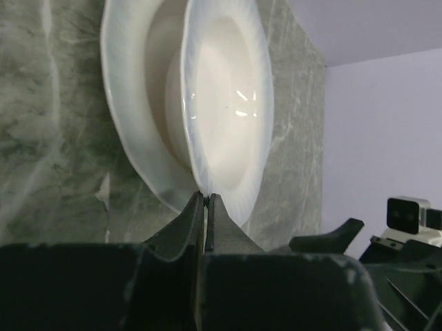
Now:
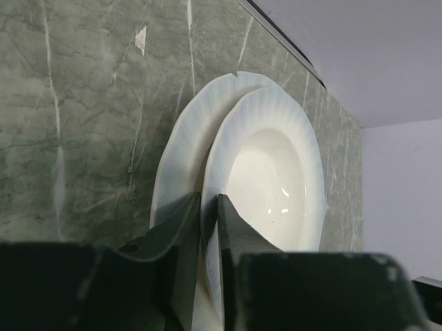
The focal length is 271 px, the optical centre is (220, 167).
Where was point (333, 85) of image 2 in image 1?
[299, 12]
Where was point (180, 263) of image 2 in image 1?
on the gripper
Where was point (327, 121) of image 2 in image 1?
[292, 46]
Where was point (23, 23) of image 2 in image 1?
out of view
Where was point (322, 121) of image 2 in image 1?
[287, 43]
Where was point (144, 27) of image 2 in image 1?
out of view
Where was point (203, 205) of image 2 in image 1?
moved
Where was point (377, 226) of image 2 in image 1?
[335, 157]
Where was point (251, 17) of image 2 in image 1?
out of view
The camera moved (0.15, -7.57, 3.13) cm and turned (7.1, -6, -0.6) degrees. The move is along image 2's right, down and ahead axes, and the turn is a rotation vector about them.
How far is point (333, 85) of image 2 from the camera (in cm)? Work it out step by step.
Same point in image 1: (299, 12)
Lens distortion: small
With the camera's turn undone = (299, 12) rotated by (-7.1, 6, 0.6) degrees = (326, 50)
Parallax in y = 50 - 85 = -35 px
Pixels from centre = 50 - 167 = -117 px
Depth = (focal length * move down - pixels from centre * move ahead) / parallax = (271 * (-7.57) - (-117) * 3.13) / (-35) = (-2051.47 - (-366.21)) / (-35) = -1685.26 / (-35) = 48.2 cm
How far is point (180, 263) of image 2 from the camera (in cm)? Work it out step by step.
Same point in image 1: it moves with the camera, so can't triangulate
Estimated depth ~ 7.4 cm
